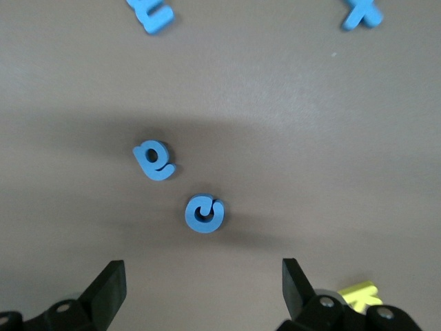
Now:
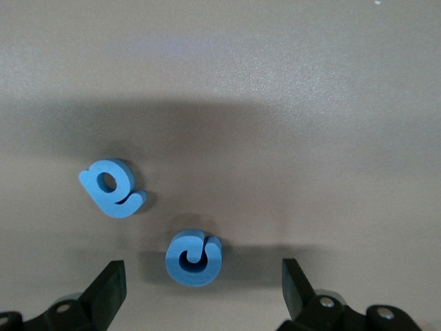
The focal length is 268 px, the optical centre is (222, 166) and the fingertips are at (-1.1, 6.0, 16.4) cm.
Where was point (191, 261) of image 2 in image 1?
[203, 214]
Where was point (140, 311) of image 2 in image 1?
[158, 250]
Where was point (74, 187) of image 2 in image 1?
[127, 157]
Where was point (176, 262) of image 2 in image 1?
[192, 214]
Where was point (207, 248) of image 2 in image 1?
[214, 206]
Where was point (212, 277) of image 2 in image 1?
[216, 227]
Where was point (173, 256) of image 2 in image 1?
[190, 210]
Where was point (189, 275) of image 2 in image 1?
[200, 224]
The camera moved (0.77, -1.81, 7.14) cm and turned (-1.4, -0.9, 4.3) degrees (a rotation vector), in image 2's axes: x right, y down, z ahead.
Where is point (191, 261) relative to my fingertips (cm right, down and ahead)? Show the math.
Same point in image 1: (203, 214)
Lens distortion: small
With the camera's turn undone = (203, 214) rotated by (1.4, 0.9, -4.3) degrees = (211, 208)
Disparity in y = 208 − 261 = -53 px
Pixels from centre = 208 − 166 = 42 px
Depth = (focal length × move down − pixels from centre × move ahead) ÷ disparity = (268 × (-1.81) − 42 × 7.14) ÷ (-53) = (-485.08 − 299.88) ÷ (-53) = -784.96 ÷ (-53) = 14.8 cm
Right of the camera = (x − centre x) × depth ÷ focal length = (191 − 222) × 14.8 ÷ 268 = -1.7 cm
Down from the camera = (y − centre y) × depth ÷ focal length = (261 − 166) × 14.8 ÷ 268 = 5.2 cm
Offset = (right, down, depth) − fingertips = (-1.7, 5.2, 14.8) − (-1.1, 6.0, 16.4) = (-0.6, -0.8, -1.6) cm
Between the fingers? yes
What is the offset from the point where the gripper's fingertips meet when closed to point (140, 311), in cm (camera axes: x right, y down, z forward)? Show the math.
Same point in image 1: (158, 250)
Lens distortion: small
With the camera's turn undone = (158, 250) rotated by (1.4, 0.9, -4.3) degrees = (169, 247)
Disparity in y = 247 − 311 = -64 px
Pixels from centre = 247 − 166 = 81 px
Depth = (focal length × move down − pixels from centre × move ahead) ÷ disparity = (268 × (-1.81) − 81 × 7.14) ÷ (-64) = (-485.08 − 578.34) ÷ (-64) = -1063.42 ÷ (-64) = 16.6 cm
Right of the camera = (x − centre x) × depth ÷ focal length = (140 − 222) × 16.6 ÷ 268 = -5.1 cm
Down from the camera = (y − centre y) × depth ÷ focal length = (311 − 166) × 16.6 ÷ 268 = 9.0 cm
Offset = (right, down, depth) − fingertips = (-5.1, 9.0, 16.6) − (-1.1, 6.0, 16.4) = (-4.0, 3.0, 0.2) cm
Between the fingers? no
